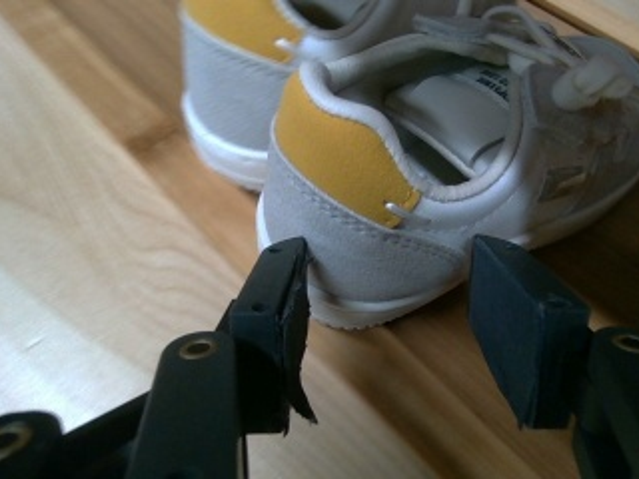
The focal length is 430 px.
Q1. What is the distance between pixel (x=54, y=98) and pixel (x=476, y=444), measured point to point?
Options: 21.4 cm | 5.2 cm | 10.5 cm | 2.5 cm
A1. 21.4 cm

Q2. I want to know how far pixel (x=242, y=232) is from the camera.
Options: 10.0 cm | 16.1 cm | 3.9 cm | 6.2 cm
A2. 16.1 cm

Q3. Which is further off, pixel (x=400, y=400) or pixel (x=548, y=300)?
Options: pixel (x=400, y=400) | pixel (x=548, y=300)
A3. pixel (x=400, y=400)

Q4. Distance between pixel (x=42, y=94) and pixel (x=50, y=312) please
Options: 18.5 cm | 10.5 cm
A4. 10.5 cm

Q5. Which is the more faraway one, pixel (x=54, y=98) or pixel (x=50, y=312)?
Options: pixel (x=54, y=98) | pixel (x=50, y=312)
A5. pixel (x=54, y=98)

